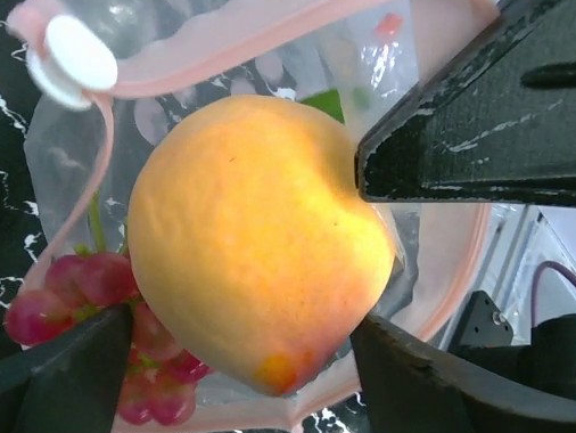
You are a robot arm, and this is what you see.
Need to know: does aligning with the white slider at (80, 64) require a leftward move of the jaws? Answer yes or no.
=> yes
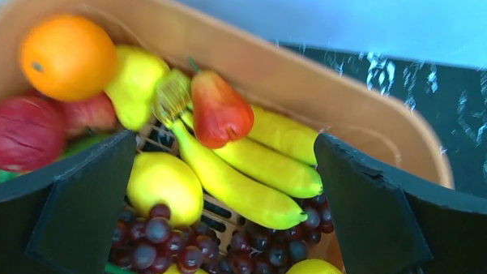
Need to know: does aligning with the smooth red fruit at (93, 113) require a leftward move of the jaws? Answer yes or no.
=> yes
